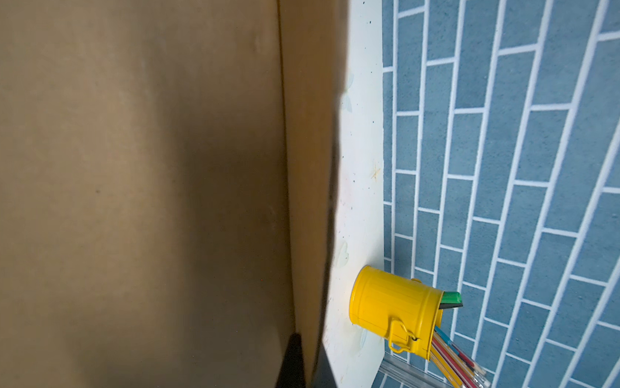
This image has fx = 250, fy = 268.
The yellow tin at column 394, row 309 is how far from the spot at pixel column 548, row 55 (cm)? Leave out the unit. 34.4
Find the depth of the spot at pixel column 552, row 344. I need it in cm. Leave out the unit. 41.8
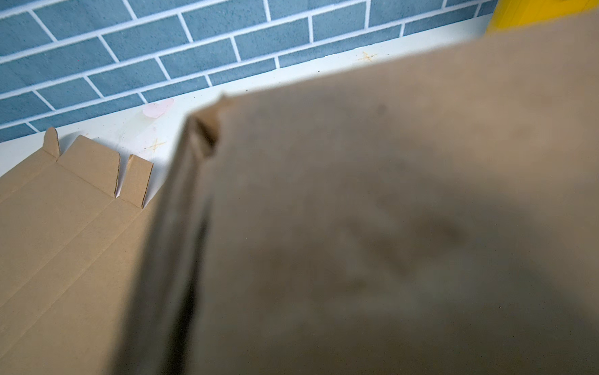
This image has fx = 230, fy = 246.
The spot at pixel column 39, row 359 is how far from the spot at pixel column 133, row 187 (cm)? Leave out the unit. 15.7
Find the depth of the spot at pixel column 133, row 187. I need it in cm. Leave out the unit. 25.5
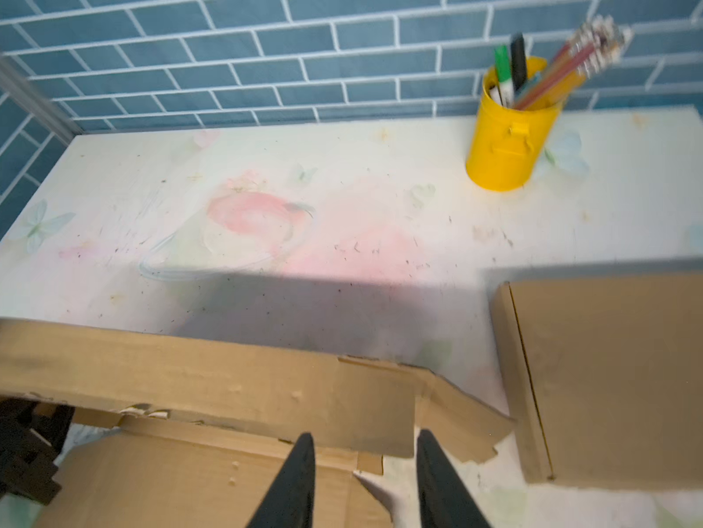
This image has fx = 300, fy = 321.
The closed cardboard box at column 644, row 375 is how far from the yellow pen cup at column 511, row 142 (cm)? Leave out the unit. 25.4
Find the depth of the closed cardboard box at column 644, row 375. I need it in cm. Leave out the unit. 24.0
